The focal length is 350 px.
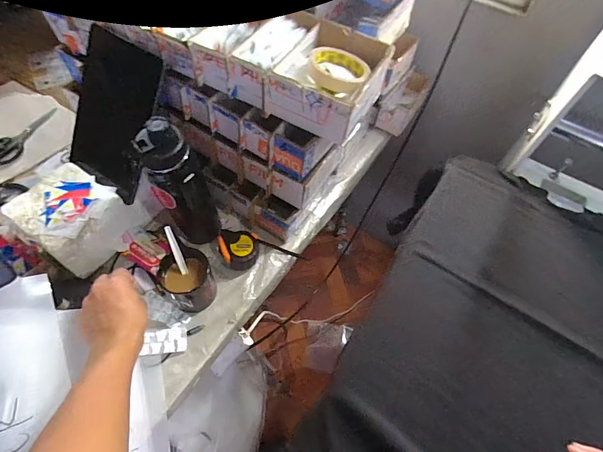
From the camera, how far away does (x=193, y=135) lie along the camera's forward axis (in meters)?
0.647

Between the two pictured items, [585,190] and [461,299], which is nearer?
[461,299]

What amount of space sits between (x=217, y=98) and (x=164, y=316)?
1.236 ft

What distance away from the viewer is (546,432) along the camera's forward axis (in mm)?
434

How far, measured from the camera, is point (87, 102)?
602mm

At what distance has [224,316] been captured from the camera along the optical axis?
606 mm

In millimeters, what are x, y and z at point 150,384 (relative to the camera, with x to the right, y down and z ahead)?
(-237, 250, 544)

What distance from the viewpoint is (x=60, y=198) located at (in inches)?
23.02

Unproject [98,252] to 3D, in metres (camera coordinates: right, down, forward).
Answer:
(-0.364, 0.048, 0.619)

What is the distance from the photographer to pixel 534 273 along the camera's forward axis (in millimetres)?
539

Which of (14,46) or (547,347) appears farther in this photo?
(14,46)

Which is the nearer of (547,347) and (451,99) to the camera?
(547,347)

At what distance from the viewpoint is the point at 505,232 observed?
0.579 metres

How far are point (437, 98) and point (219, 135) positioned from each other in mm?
736

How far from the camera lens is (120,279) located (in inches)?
18.62

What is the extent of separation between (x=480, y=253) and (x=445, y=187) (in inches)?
5.25

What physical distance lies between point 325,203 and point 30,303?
531 mm

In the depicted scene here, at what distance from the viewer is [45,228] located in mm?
556

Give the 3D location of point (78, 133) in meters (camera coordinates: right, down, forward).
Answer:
(-0.401, -0.166, 0.621)

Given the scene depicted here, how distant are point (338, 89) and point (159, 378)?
0.524 meters

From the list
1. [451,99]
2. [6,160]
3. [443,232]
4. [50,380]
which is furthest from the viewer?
[451,99]

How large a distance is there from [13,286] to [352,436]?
48.1 cm

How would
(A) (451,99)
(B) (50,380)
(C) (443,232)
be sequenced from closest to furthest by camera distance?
(B) (50,380), (C) (443,232), (A) (451,99)
